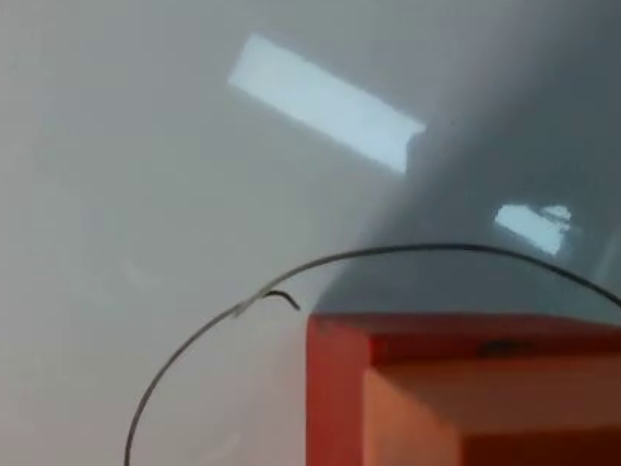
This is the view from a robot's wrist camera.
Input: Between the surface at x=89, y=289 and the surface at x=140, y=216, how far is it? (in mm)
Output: 18 mm.
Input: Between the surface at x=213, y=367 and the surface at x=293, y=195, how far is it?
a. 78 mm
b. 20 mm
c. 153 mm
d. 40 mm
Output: d.
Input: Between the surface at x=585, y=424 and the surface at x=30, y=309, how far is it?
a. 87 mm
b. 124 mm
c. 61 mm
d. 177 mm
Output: b.
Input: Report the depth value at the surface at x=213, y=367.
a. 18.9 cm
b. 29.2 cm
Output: a.
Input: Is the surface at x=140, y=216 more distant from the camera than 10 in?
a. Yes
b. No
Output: b.
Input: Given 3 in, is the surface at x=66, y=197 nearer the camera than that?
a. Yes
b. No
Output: b.
